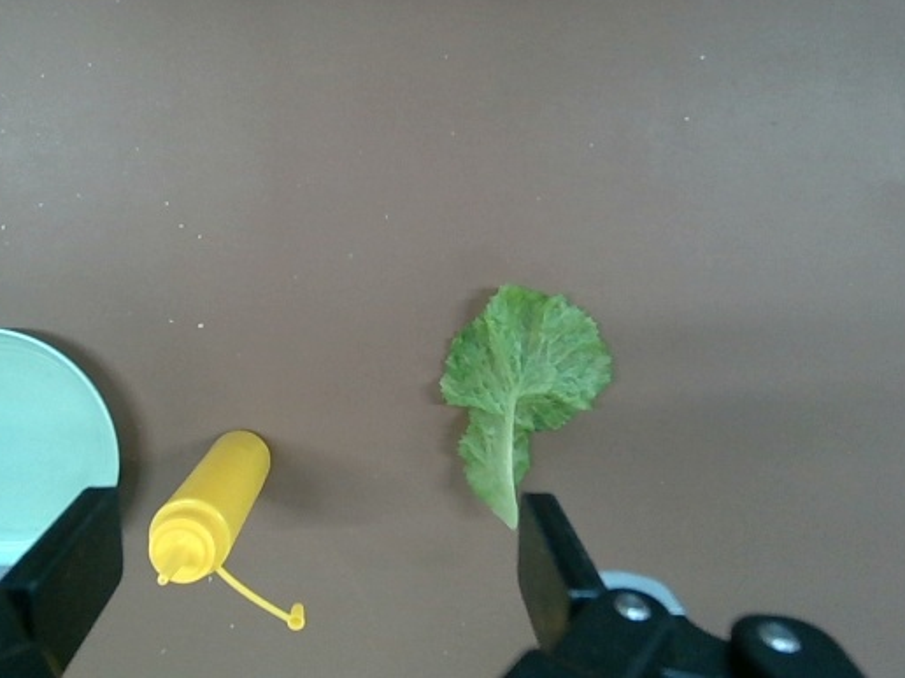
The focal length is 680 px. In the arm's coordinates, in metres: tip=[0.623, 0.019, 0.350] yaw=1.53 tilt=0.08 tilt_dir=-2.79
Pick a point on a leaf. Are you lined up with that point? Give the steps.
Leaf: at (520, 379)
Spot straight below the gripper: (367, 321)
Error right in the image: about 0.111 m
Error up in the image: about -0.042 m
Image right, in the arm's axes = (cos(yaw), sin(yaw)) = (cos(1.53), sin(1.53)) = (0.041, 0.999)
Image up, in the arm's axes = (-sin(yaw), cos(yaw)) = (-0.999, 0.041)
Move = error right * image right + error up * image up = 0.111 * (0.041, 0.999) + (-0.042) * (-0.999, 0.041) = (0.047, 0.109) m
Goal = tip + move = (0.623, 0.019) + (0.047, 0.109) = (0.670, 0.128) m
Distance to move = sqrt(0.047^2 + 0.109^2) = 0.119 m
Lined up (within 0.02 m)? 0.119 >= 0.02, so no
